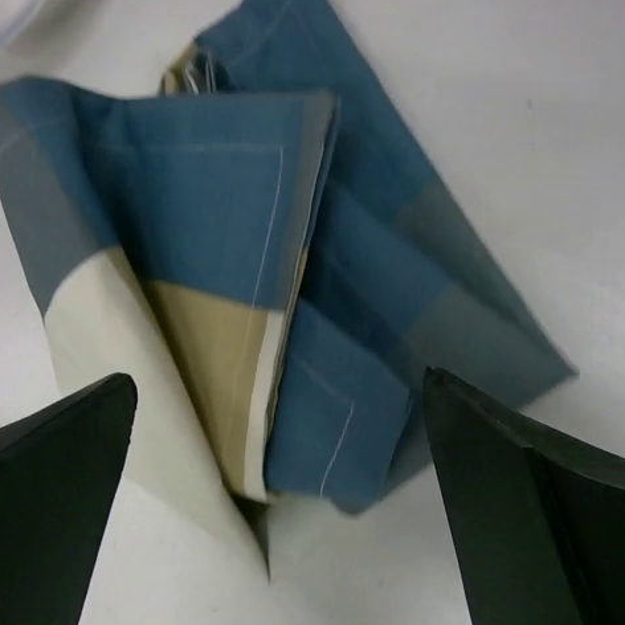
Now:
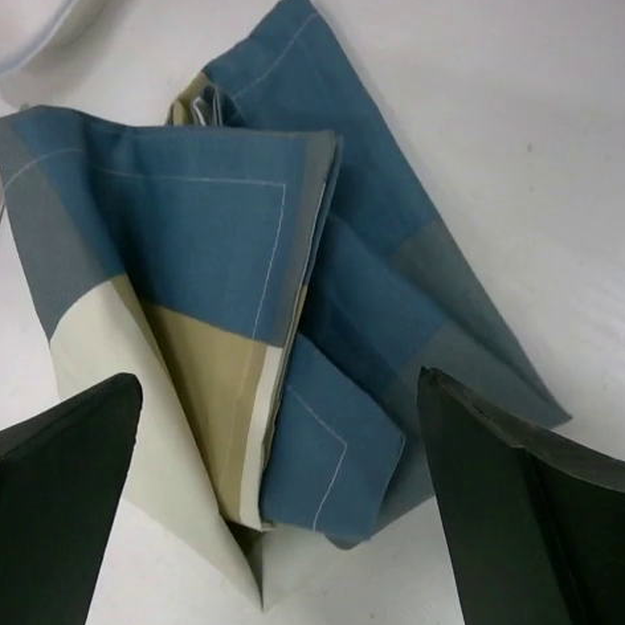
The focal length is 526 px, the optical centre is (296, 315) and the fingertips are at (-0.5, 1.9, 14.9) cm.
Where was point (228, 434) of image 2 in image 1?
[230, 404]
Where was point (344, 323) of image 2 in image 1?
[346, 287]
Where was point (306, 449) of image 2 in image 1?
[311, 414]
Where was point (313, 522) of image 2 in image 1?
[319, 488]
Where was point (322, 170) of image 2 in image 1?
[320, 130]
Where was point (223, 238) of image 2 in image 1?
[220, 205]
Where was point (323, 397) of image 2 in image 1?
[327, 362]
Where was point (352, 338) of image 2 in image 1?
[355, 301]
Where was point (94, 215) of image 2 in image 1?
[86, 185]
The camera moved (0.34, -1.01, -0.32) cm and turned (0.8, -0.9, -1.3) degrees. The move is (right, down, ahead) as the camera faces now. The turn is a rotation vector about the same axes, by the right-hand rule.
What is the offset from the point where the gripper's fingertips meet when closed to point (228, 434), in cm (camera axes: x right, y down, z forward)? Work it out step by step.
Match in image 1: (230, 404)
Lens distortion: small
Without the rotation = (230, 404) rotated by (-0.8, 0.9, 1.3) degrees = (236, 410)
Disparity in y = 410 - 434 = -24 px
Pixels from centre = 410 - 315 = 95 px
Depth = (focal length * move down - pixels from centre * move ahead) / disparity = (526 * (-1.01) - 95 * (-0.32)) / (-24) = (-531.26 - (-30.4)) / (-24) = -500.86 / (-24) = 20.9 cm
Right of the camera = (x - centre x) * depth / focal length = (228 - 296) * 20.9 / 526 = -2.7 cm
Down from the camera = (y - centre y) * depth / focal length = (434 - 315) * 20.9 / 526 = 4.7 cm
Offset = (right, down, depth) - fingertips = (-2.7, 4.7, 20.9) - (-0.5, 1.9, 14.9) = (-2.2, 2.8, 6.0) cm
Would closing now pinch that exact spot? no
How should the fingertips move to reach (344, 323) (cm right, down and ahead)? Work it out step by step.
Match in image 1: (346, 287)
Lens distortion: small
Without the rotation = (346, 287) rotated by (-0.8, 0.9, 1.3) degrees = (355, 296)
Disparity in y = 296 - 323 = -27 px
Pixels from centre = 296 - 315 = -19 px
Depth = (focal length * move down - pixels from centre * move ahead) / disparity = (526 * (-1.01) - (-19) * (-0.32)) / (-27) = (-531.26 - 6.08) / (-27) = -537.34 / (-27) = 19.9 cm
Right of the camera = (x - centre x) * depth / focal length = (344 - 296) * 19.9 / 526 = 1.8 cm
Down from the camera = (y - centre y) * depth / focal length = (323 - 315) * 19.9 / 526 = 0.3 cm
Offset = (right, down, depth) - fingertips = (1.8, 0.3, 19.9) - (-0.5, 1.9, 14.9) = (2.3, -1.6, 5.0) cm
Would closing now pinch that exact spot? no
